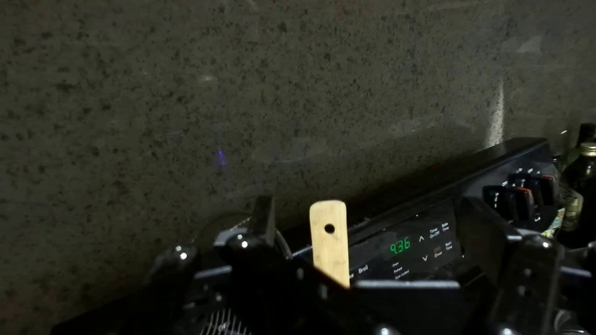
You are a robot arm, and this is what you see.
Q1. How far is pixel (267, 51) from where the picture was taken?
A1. roughly 39.8 cm

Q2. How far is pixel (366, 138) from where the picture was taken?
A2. roughly 51.0 cm

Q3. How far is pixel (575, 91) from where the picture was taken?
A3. roughly 79.9 cm

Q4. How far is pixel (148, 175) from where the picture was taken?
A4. roughly 36.7 cm

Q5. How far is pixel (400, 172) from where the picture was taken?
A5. roughly 56.8 cm

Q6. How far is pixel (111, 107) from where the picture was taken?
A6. roughly 33.3 cm

